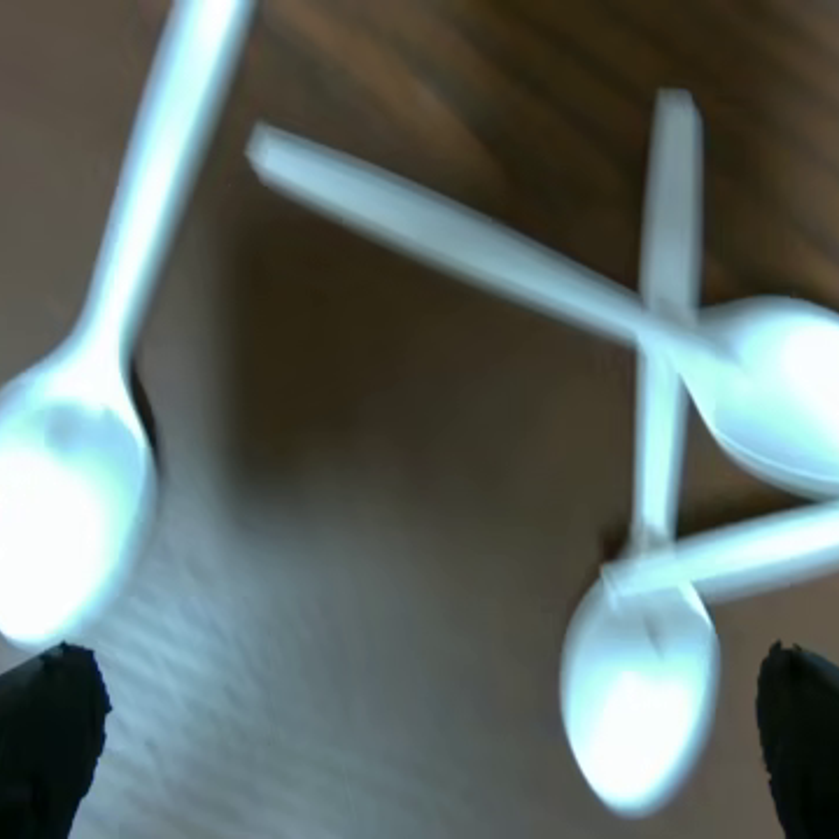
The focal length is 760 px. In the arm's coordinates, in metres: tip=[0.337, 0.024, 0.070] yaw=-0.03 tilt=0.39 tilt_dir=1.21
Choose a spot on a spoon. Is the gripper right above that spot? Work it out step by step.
Spoon: pixel (57, 474)
Where the gripper would land: (372, 537)
Gap right in the image ≈ -0.068 m
Gap up in the image ≈ 0.016 m
Image right, in the arm's axes = (cos(yaw), sin(yaw)) = (cos(-0.03), sin(-0.03)) = (1.000, -0.030)
Image up, in the arm's axes = (-sin(yaw), cos(yaw)) = (0.030, 1.000)
Move = gap right * image right + gap up * image up = -0.068 * (1.000, -0.030) + 0.016 * (0.030, 1.000) = (-0.068, 0.018) m
Goal = tip + move = (0.337, 0.024) + (-0.068, 0.018) = (0.269, 0.042) m
Distance to move = sqrt((-0.068)^2 + 0.018^2) = 0.070 m
Lined up (within 0.02 m)? 0.070 >= 0.02, so no
